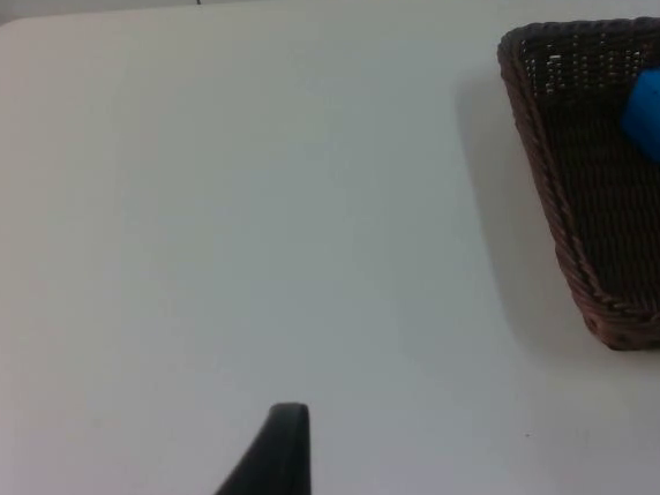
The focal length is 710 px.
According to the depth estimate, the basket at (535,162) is 481 mm from the camera.
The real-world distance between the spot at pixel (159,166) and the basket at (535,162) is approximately 295 mm.
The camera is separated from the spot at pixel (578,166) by 552 mm.
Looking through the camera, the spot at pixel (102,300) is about 494 mm away.
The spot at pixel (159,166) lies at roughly 580 mm from the camera.
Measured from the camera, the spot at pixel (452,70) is 650 mm away.
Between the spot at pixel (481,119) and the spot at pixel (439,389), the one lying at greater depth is the spot at pixel (481,119).
